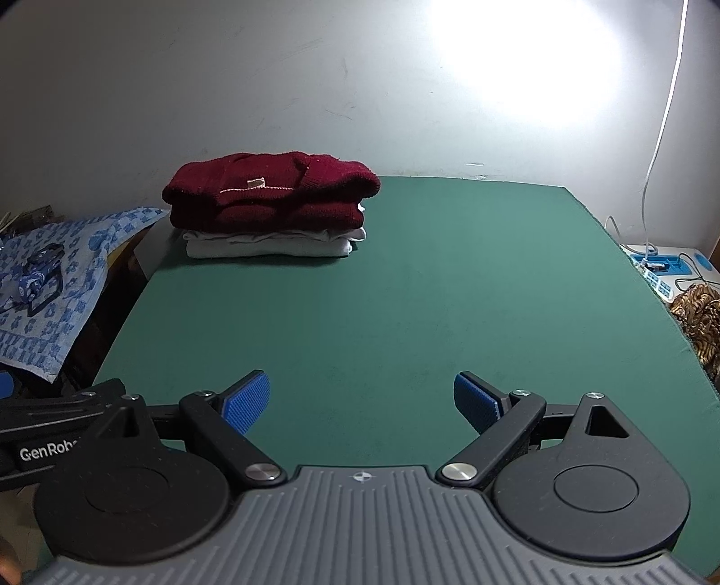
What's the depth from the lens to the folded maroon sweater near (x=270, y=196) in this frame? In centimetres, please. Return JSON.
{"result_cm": 39.4}

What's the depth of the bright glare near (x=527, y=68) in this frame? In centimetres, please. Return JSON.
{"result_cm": 49.7}

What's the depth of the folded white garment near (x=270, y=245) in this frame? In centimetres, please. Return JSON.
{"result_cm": 43.6}

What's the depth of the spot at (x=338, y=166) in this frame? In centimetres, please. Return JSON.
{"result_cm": 40.4}

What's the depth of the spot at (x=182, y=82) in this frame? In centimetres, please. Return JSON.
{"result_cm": 50.6}

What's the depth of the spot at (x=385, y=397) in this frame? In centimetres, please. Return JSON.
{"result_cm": 28.8}

